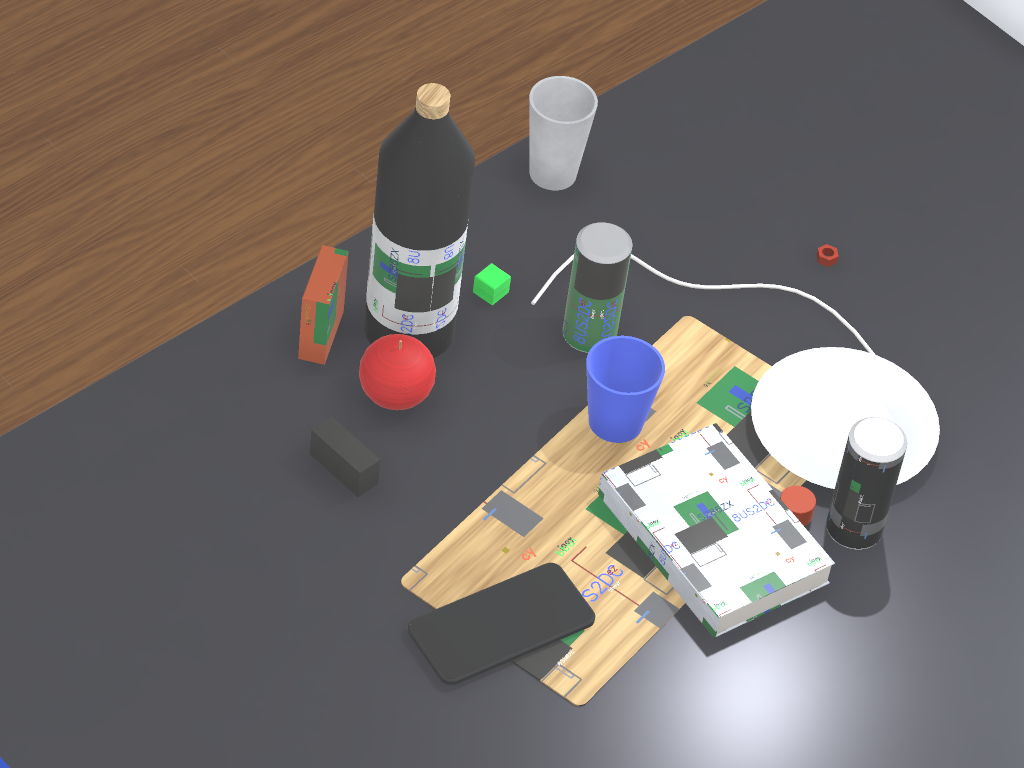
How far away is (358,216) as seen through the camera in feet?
13.527

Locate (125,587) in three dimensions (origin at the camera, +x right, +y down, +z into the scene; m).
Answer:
(-0.345, 0.182, 2.957)

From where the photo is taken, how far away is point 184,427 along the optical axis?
10.126 feet

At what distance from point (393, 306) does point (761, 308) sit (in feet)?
1.258

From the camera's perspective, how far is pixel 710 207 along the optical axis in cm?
334.1

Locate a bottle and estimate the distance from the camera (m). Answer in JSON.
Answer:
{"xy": [420, 225], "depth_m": 3.025}

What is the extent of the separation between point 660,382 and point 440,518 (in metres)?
0.240

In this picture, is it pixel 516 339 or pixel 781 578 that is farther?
pixel 516 339

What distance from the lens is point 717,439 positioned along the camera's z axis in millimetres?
3095

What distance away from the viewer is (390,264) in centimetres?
307.6

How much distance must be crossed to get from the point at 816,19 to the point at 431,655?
966mm

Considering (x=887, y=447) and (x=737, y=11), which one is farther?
(x=737, y=11)

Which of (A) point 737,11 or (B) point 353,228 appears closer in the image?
(B) point 353,228

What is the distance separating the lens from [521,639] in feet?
9.670

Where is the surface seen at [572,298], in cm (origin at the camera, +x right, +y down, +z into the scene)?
(5.8, -8.1, 315.2)

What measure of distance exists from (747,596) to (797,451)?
0.204 m

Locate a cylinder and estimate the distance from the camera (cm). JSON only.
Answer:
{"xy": [799, 502], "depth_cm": 306.5}

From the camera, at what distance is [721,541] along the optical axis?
301.5 cm

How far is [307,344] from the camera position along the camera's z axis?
3.137m
